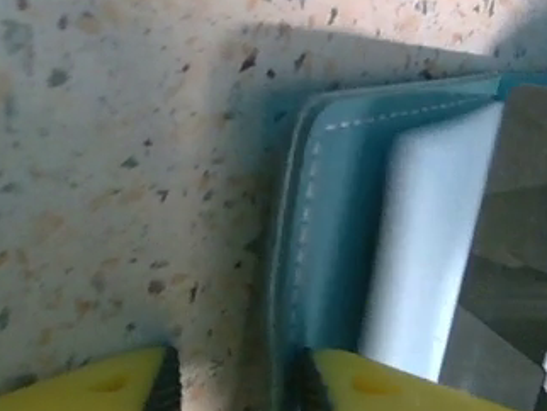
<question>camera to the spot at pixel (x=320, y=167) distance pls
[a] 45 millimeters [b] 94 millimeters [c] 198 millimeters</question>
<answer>[b] 94 millimeters</answer>
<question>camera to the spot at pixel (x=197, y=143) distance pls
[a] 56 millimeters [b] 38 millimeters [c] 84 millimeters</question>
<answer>[c] 84 millimeters</answer>
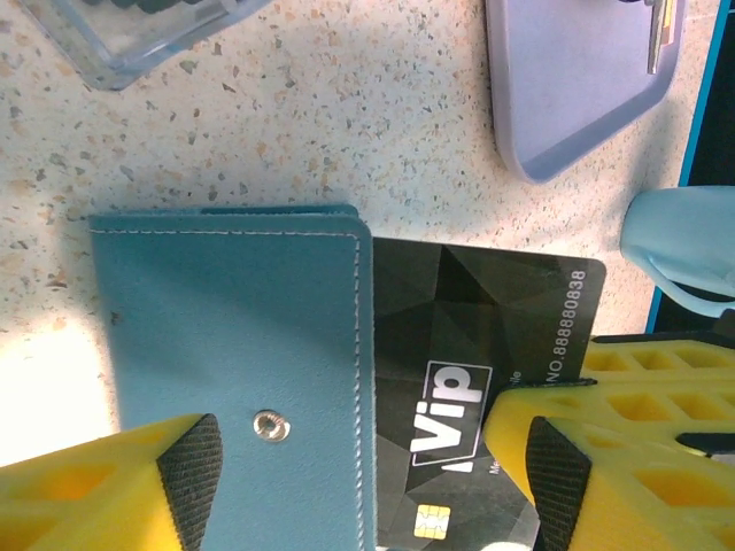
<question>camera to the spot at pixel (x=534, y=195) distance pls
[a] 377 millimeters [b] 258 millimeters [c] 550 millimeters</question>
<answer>[b] 258 millimeters</answer>
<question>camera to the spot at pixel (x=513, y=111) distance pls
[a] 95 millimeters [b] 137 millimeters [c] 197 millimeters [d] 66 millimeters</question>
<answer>[c] 197 millimeters</answer>
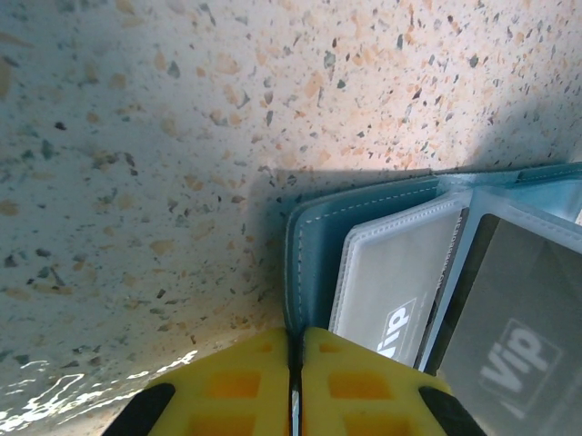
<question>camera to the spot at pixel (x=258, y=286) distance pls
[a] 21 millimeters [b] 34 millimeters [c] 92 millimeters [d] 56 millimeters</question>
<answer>[c] 92 millimeters</answer>
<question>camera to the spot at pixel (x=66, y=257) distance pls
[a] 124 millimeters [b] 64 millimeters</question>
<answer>[b] 64 millimeters</answer>
